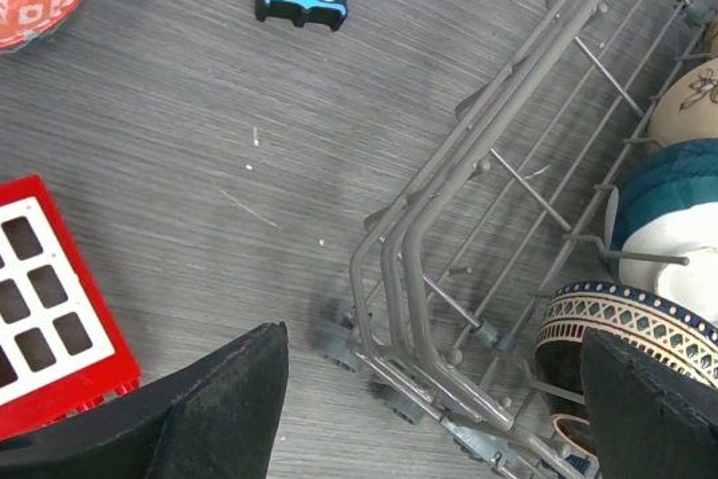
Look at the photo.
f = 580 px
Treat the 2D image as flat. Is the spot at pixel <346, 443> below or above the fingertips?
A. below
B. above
A. below
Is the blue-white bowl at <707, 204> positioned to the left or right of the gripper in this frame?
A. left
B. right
B. right
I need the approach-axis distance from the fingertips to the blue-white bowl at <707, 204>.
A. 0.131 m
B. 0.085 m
A. 0.131 m
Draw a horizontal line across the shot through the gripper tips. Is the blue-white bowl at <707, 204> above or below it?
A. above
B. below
A. above
